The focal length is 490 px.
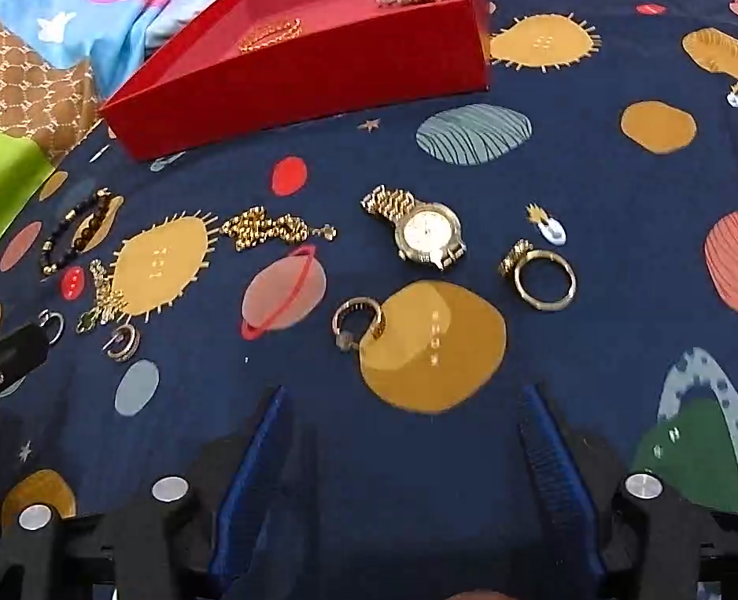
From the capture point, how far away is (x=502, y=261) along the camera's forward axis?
15.7 cm

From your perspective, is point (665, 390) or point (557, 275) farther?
point (557, 275)

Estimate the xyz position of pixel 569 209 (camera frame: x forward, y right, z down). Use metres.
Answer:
(0.161, 0.071, -0.032)

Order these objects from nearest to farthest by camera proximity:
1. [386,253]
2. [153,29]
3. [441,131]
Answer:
[386,253] < [441,131] < [153,29]

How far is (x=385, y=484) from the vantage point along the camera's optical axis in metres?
0.127

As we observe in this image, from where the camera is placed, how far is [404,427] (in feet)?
0.443

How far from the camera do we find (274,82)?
23.2cm

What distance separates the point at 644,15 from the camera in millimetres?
229

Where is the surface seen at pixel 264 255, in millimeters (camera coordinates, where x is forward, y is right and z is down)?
(200, -44, -18)

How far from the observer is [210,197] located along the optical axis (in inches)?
9.49

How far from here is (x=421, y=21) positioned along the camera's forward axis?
0.191 m

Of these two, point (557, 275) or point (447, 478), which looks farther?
point (557, 275)

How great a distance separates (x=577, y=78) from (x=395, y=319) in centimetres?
15.4

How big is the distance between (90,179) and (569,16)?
1.186ft

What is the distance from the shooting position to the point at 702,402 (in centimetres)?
10.7

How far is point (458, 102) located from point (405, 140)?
0.035m

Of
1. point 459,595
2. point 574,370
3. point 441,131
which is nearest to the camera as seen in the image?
point 459,595

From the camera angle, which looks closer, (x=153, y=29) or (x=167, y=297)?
(x=167, y=297)

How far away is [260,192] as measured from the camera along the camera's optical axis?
0.228m

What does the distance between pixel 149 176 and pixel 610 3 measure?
12.70 inches

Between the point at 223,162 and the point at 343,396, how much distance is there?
16.8 cm

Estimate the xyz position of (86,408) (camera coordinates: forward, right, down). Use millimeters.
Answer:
(182, -123, 48)

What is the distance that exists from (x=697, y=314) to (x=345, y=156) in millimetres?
162
